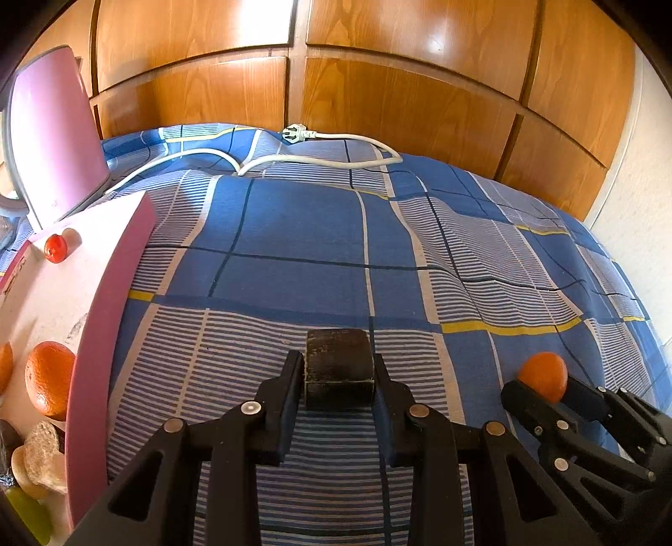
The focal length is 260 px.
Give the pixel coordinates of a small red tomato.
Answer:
[55, 248]

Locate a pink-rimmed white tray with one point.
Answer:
[105,318]

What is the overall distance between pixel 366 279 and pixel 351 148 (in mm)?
217

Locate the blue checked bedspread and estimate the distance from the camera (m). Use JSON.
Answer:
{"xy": [303, 234], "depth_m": 0.188}

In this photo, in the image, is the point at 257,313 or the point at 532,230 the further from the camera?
the point at 532,230

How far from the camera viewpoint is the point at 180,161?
0.878 ft

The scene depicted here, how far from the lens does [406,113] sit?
31.7 centimetres

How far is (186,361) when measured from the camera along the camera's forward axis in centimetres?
11.2

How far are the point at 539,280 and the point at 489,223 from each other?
9.0 centimetres

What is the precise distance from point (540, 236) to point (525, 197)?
156mm

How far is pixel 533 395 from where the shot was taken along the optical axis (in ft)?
0.311

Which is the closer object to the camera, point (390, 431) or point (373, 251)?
point (390, 431)

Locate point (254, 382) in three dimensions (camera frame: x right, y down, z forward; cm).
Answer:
(-3.7, 4.2, 11.2)

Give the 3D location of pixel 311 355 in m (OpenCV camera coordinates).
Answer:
(-0.009, 0.026, 0.105)

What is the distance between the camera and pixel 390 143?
1.173 ft

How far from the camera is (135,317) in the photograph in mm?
121

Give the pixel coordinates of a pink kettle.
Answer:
(55,134)

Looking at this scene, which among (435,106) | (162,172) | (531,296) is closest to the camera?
(531,296)

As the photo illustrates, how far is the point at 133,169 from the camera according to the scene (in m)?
0.269

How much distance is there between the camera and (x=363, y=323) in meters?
0.145

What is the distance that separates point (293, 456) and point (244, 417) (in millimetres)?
37
